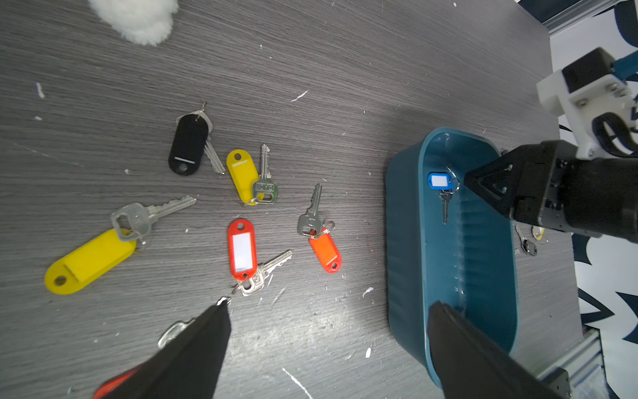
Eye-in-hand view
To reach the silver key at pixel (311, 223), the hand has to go left.
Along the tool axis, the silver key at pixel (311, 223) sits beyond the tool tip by 12.8cm.
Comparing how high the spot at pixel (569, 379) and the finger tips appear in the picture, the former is lower.
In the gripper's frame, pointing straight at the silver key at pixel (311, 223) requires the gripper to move down.
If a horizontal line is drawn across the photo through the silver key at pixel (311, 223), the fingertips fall below it.
